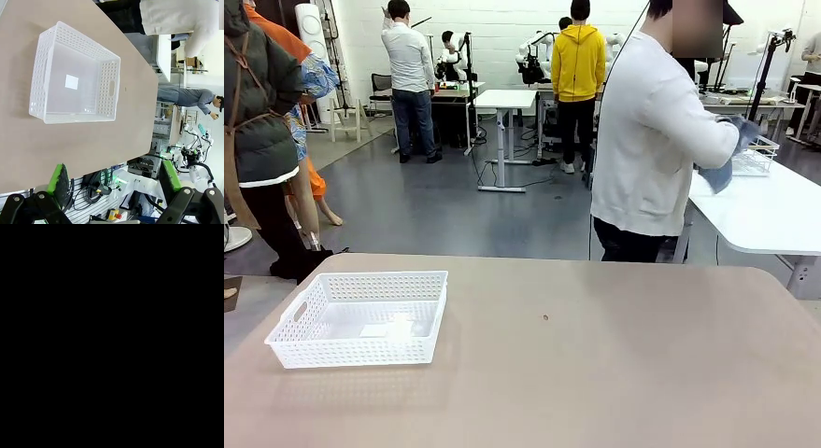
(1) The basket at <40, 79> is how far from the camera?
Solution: About 31.6 centimetres from the camera.
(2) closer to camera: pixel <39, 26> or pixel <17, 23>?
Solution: The closer one is pixel <17, 23>.
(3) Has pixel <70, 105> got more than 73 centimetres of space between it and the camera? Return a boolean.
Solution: False
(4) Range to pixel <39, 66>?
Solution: The depth is 32.5 centimetres.
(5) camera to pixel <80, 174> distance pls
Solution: The depth is 52.6 centimetres.
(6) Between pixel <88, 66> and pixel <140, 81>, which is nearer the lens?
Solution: That's pixel <88, 66>.
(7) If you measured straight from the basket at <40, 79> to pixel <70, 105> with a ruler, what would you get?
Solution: Just about 16.0 centimetres.
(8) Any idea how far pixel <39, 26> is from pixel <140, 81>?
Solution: Roughly 66.7 centimetres in a straight line.
